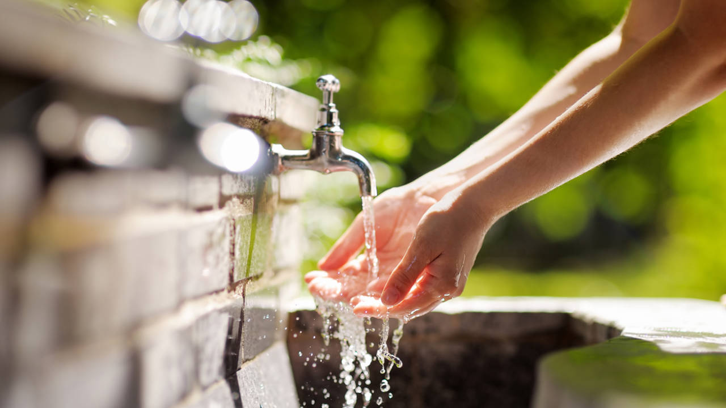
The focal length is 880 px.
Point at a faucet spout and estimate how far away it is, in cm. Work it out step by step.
Position in the image: (328, 146)
Opposite edges: (316, 82), (362, 195)
Size in pixels = √((362 − 316)² + (195 − 82)²) = 122 px
Actual size ≈ 11.5 cm
Depth = focal length × actual size / size in pixels = 880 × 11.5 / 122 = 83.0 cm
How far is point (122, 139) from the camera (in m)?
0.581
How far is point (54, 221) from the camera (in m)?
0.540
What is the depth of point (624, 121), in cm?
73.2
